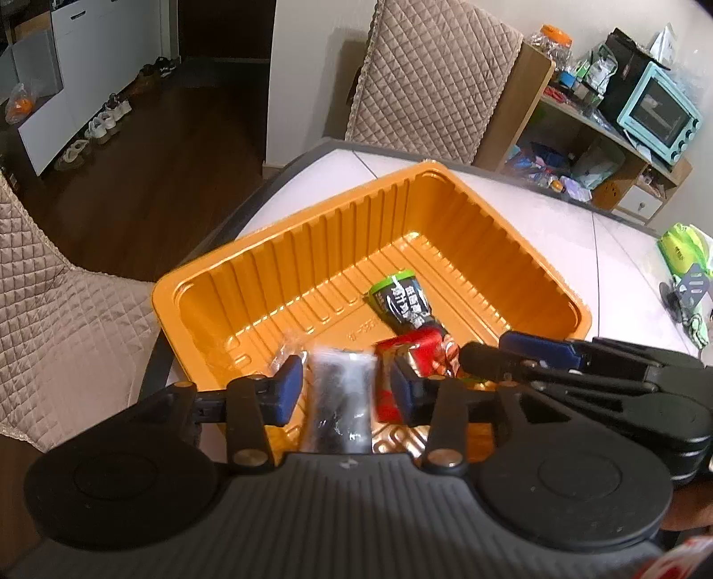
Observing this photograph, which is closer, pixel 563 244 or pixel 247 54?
pixel 563 244

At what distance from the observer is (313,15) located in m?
0.84

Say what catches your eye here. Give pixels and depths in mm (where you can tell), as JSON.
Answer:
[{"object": "black-and-green snack packet", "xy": [401, 303], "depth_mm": 258}, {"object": "mint-coloured oven", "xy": [660, 116]}, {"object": "red snack packet", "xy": [417, 352], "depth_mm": 227}, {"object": "orange ribbed tray", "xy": [276, 285], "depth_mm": 243}, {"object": "green packet", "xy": [682, 250]}, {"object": "table", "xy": [557, 223], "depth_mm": 414}]

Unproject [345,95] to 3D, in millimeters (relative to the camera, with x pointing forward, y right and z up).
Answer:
(1115, -11, 702)

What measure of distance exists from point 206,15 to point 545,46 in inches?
96.60

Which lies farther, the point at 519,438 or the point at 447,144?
the point at 447,144

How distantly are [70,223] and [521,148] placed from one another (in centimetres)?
192.6

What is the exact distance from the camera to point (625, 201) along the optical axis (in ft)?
3.06

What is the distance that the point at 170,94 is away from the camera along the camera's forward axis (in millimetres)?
1805

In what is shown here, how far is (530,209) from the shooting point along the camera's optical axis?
41.4 centimetres

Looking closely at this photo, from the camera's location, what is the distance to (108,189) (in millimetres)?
1247

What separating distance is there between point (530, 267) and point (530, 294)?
0.083 feet

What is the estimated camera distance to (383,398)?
0.701 feet

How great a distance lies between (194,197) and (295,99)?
1.954 feet

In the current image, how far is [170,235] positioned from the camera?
1.17 m

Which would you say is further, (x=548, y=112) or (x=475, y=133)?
(x=548, y=112)

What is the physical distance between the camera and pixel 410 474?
56 mm

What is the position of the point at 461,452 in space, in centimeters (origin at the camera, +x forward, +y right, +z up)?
(6.1, 2.4, -3.6)
